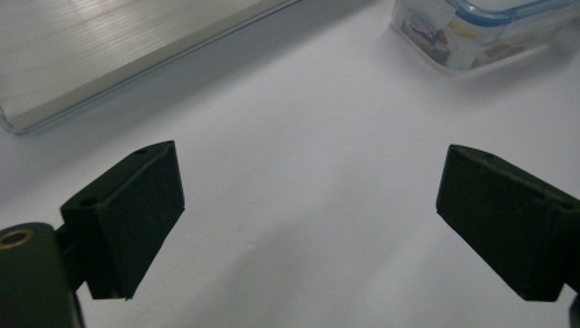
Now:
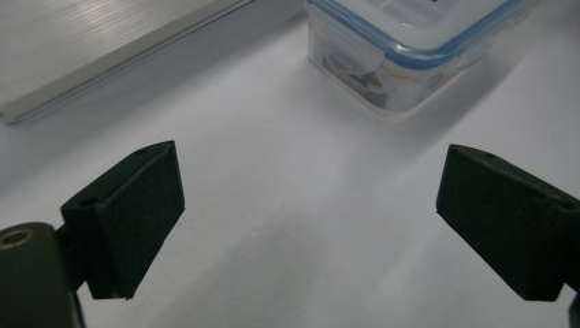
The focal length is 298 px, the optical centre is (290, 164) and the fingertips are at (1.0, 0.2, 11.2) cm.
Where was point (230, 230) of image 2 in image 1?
[228, 242]
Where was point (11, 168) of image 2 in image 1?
[18, 177]
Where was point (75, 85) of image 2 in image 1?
[83, 98]
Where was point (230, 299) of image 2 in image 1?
[226, 311]
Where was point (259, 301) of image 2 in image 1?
[254, 312]
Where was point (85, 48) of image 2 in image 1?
[93, 64]
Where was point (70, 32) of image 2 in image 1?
[80, 47]
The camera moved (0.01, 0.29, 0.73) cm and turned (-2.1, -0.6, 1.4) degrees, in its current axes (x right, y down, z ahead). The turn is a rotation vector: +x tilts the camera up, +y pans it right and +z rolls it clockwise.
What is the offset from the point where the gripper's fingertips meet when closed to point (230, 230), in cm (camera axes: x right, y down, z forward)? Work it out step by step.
Match in image 1: (228, 242)
Lens distortion: small
With the camera's turn undone = (228, 242) rotated by (2.1, 0.6, -1.4) degrees = (234, 232)
Disparity in x = 234 − 230 = 4 px, too small to triangulate
Estimated depth ≈ 14.2 cm
Right of the camera = (x − centre x) × depth / focal length = (230 − 290) × 14.2 / 298 = -2.9 cm
Down from the camera = (y − centre y) × depth / focal length = (230 − 164) × 14.2 / 298 = 3.1 cm
From the fingertips = (right, down, depth) − fingertips = (-2.9, 3.1, 14.2) − (1.0, 0.2, 11.2) = (-3.9, 2.9, 3.0) cm
Between the fingers? no
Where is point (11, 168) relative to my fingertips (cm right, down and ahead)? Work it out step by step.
Match in image 1: (18, 177)
Lens distortion: small
With the camera's turn undone = (18, 177) rotated by (2.1, 0.6, -1.4) degrees = (24, 173)
Disparity in x = 24 − 11 = 13 px
Pixels from centre = 24 − 290 = -266 px
Depth = (focal length × move right − pixels from centre × move ahead) / disparity = (298 × 0.01 − (-266) × 0.73) / 13 = (2.98 − (-194.18)) / 13 = 197.16 / 13 = 15.2 cm
Right of the camera ≈ -14.4 cm
Down from the camera ≈ 0.2 cm
From the fingertips = (right, down, depth) − fingertips = (-14.4, 0.2, 15.2) − (1.0, 0.2, 11.2) = (-15.4, 0.0, 4.0) cm
Between the fingers? no
